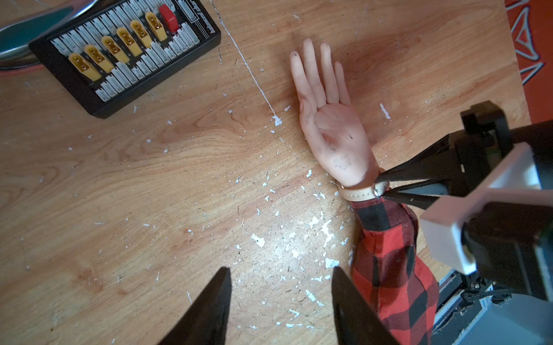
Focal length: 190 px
> Give the along-axis distance from the fingertip plane to the plaid sleeve. (Unit: centimeters) Leave out the unit.
8.7
> quick check: the connector board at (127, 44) left or right of the tool tip
left
> What vertical correction in the tool frame aligns the tool tip with the connector board? (Unit: centimeters) Leave out the unit. Count down as positive.
-10.1
> how much do we shift the wrist sideways to center the fingers on the plaid sleeve
(Unit: centimeters) Leave out the unit. Count left as positive.
-13.8
> Distance from the jaw tips to the connector board along the approach axis? (Unit: centimeters) Leave out the unit.
14.2
> Give the vertical distance between the gripper's pointing direction and the plaid sleeve in the hand-mounted camera view. (Unit: centimeters) Leave out the unit. Use signs: + is down.
13.2
